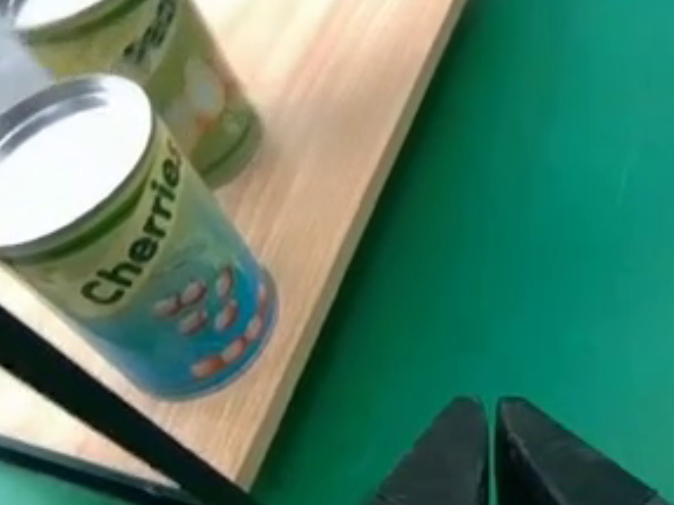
> To slide the wide can at pixel (76, 196) away from the centre of the photo, which side of it should I push, left or right?
right
> Would you be wrong to say the wide can at pixel (76, 196) is in neither the centre nor the right of the picture?
no
